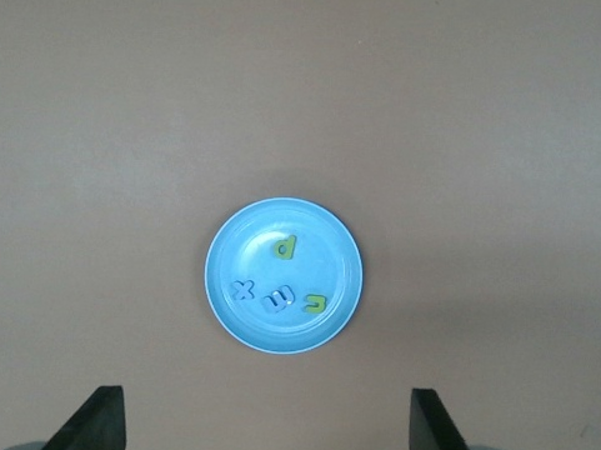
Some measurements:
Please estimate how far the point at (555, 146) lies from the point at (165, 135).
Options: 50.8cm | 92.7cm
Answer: 50.8cm
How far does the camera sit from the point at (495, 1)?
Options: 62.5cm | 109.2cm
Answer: 62.5cm
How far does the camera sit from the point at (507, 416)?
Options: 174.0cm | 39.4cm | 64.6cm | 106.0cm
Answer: 64.6cm
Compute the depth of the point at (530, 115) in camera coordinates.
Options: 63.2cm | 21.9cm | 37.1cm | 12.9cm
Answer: 63.2cm
